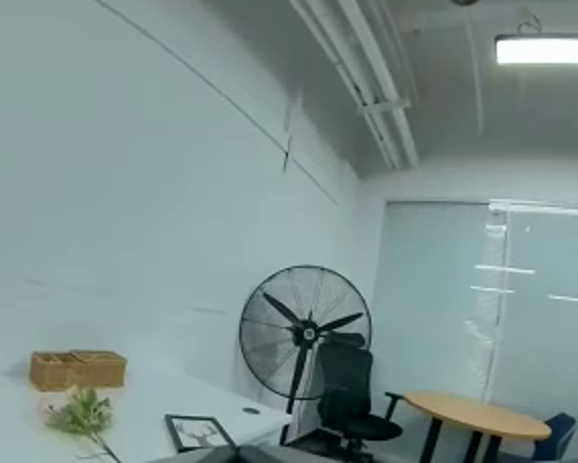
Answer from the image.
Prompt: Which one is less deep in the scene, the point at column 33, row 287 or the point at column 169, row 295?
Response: Going with the point at column 33, row 287.

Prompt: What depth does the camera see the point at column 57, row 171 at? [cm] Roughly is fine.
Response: I'd say 81 cm.

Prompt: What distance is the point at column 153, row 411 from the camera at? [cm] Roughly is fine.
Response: Roughly 70 cm from the viewpoint.

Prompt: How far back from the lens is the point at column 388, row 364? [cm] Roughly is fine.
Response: That's 246 cm.

